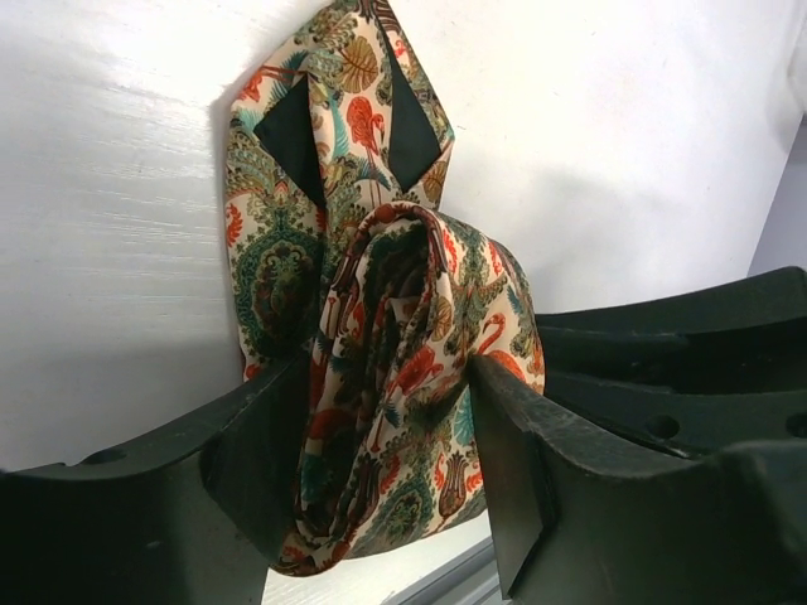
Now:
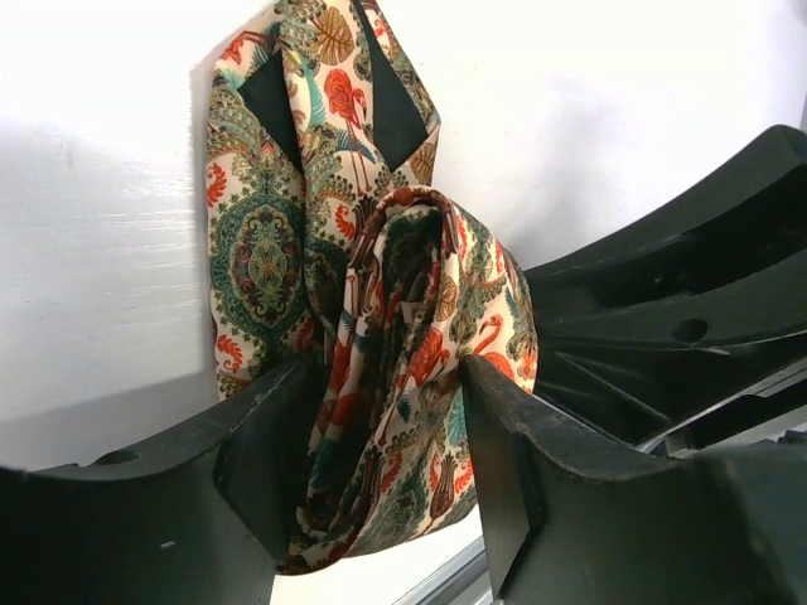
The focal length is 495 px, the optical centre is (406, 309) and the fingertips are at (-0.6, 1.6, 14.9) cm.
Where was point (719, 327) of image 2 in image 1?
[689, 432]
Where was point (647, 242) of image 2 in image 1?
[642, 329]
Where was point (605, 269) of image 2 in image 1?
[596, 343]
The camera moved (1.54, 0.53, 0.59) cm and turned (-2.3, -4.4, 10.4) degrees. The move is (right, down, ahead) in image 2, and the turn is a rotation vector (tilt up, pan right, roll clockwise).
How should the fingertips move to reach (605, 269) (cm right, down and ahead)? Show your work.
In image 1: (596, 343)
Lens distortion: small
Without the rotation = (596, 343) rotated by (2.3, 4.4, -10.4) degrees = (642, 284)
Parallax in x = 642 - 605 = 37 px
Pixels from centre = 642 - 406 = 236 px
Depth = (focal length * move right - pixels from centre * move ahead) / parallax = (495 * 1.54 - 236 * 0.59) / 37 = (762.3 - 139.24) / 37 = 623.06 / 37 = 16.8 cm
Right of the camera = (x - centre x) * depth / focal length = (605 - 406) * 16.8 / 495 = 6.8 cm
Down from the camera = (y - centre y) * depth / focal length = (269 - 309) * 16.8 / 495 = -1.4 cm
Offset = (right, down, depth) - fingertips = (6.8, -1.4, 16.8) - (-0.6, 1.6, 14.9) = (7.4, -3.0, 1.9) cm
Is that point where the fingertips would close? no
